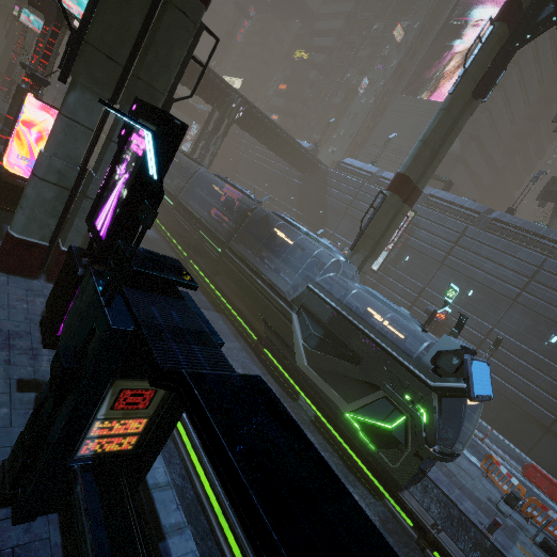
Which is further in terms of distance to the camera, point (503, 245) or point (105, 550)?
point (503, 245)

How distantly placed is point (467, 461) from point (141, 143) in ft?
60.4

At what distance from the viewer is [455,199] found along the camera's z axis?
29.9 metres

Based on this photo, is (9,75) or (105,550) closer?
(105,550)

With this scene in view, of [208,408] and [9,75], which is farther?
[9,75]

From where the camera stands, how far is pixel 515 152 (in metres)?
55.3

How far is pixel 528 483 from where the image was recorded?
1738cm

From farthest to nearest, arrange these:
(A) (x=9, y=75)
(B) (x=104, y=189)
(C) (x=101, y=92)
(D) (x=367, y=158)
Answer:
1. (D) (x=367, y=158)
2. (A) (x=9, y=75)
3. (C) (x=101, y=92)
4. (B) (x=104, y=189)

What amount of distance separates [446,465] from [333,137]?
179ft

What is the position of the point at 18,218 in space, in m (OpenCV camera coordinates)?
(-7.13, -1.64, 9.47)

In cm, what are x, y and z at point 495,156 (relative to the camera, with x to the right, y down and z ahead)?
(3051, -1709, 4808)

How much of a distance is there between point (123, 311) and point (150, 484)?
12.9ft

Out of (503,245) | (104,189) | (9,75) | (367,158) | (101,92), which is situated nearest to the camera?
(104,189)

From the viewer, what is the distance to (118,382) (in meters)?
4.73

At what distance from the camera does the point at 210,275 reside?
70.7 ft

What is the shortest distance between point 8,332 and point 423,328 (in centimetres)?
1233

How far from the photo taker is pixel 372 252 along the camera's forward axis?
761 inches

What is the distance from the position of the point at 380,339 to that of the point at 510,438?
1820 centimetres

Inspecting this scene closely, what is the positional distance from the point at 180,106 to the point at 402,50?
3613cm

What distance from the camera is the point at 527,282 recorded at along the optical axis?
2419 centimetres

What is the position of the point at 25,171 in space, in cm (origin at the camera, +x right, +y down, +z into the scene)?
(-1045, -441, 1425)

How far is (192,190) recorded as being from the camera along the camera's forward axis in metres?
25.4

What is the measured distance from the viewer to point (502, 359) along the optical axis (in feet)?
78.7
